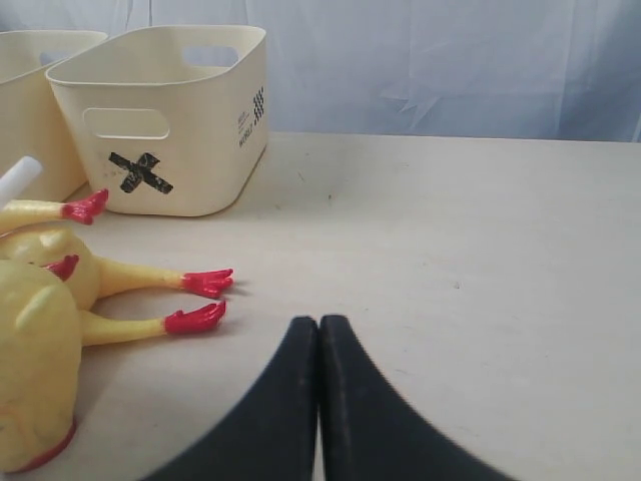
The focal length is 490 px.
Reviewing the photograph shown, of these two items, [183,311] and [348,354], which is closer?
[348,354]

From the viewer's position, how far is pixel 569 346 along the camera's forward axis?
35.4 cm

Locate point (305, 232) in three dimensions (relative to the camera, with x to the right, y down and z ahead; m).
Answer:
(-0.012, 0.012, 0.485)

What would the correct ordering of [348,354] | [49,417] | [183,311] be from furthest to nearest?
[183,311]
[49,417]
[348,354]

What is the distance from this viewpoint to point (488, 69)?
716mm

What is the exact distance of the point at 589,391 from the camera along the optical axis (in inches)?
12.69

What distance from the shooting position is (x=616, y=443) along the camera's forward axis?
0.29 m

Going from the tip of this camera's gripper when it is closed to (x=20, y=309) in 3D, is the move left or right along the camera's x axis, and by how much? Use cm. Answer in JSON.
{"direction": "left", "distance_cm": 14.0}

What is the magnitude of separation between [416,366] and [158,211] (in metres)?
0.31

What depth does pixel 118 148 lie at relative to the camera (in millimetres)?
470

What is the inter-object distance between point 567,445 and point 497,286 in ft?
0.47

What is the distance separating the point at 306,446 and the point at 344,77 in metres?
0.75

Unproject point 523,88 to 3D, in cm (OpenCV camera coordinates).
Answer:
(29.4, -19.0, 71.6)

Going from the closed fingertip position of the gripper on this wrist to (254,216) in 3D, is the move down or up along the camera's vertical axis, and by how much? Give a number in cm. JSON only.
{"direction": "up", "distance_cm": 3.6}

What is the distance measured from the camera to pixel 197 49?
2.202 ft

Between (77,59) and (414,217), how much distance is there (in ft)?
1.26

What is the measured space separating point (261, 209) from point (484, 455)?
318 mm

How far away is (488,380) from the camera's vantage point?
0.33 m

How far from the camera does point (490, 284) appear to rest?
412mm

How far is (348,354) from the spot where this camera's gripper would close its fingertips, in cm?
2.7

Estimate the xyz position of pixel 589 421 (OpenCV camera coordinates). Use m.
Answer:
(0.165, 0.122, 0.304)

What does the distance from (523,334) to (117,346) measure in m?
0.30

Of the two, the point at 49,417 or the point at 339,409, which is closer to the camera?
the point at 339,409

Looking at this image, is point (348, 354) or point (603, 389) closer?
point (348, 354)

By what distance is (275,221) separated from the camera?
0.50 meters

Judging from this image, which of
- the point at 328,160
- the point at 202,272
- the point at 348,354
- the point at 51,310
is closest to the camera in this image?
the point at 348,354

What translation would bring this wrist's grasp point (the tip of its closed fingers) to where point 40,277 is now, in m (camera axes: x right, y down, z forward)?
(-0.140, -0.003, 0.132)
